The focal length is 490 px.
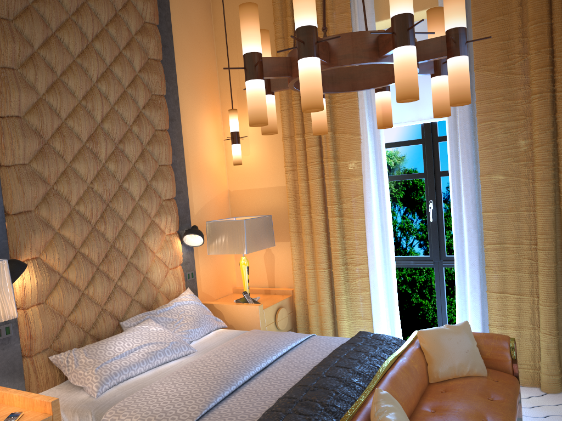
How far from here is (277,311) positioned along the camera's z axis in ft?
14.4

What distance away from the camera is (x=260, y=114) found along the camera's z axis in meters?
2.16

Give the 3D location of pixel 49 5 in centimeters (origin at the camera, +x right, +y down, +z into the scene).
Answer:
(-152, -142, 319)

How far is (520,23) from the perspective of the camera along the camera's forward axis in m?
3.48

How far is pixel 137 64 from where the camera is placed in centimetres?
387

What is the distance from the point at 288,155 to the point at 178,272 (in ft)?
4.70

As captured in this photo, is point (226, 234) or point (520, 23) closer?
point (520, 23)

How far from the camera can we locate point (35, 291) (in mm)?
3015

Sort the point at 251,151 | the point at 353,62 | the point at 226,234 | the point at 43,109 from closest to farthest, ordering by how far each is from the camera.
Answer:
the point at 353,62, the point at 43,109, the point at 226,234, the point at 251,151

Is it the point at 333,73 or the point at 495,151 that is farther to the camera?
the point at 495,151

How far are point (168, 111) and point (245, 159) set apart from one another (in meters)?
0.98

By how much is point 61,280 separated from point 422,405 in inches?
93.5

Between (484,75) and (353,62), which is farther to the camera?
(484,75)

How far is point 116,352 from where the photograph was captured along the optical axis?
3.19 m

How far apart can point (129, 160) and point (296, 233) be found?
1.61 meters

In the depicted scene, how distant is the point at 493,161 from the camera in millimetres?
3648

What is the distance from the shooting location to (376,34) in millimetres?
2015

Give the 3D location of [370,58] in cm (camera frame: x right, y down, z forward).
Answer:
(37, -67, 202)

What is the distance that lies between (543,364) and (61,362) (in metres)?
3.34

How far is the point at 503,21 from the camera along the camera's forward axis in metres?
3.53

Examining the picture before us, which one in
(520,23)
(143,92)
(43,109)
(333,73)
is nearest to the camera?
(333,73)

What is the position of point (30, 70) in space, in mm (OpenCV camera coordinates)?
(-1576, -943, 3061)

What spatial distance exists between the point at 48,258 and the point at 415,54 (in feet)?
8.30
